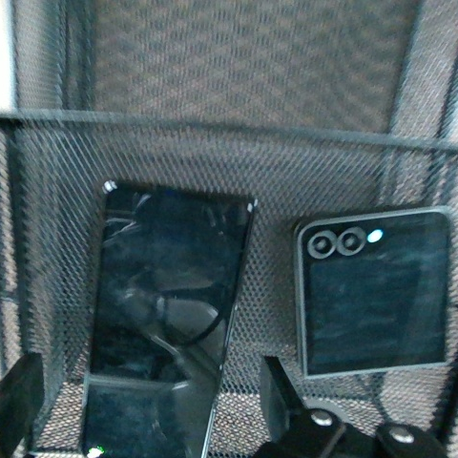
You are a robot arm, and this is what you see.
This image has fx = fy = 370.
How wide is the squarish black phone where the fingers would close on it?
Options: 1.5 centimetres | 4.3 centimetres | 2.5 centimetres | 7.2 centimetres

7.2 centimetres

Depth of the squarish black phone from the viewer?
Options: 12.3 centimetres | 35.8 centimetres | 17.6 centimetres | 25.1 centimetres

17.6 centimetres

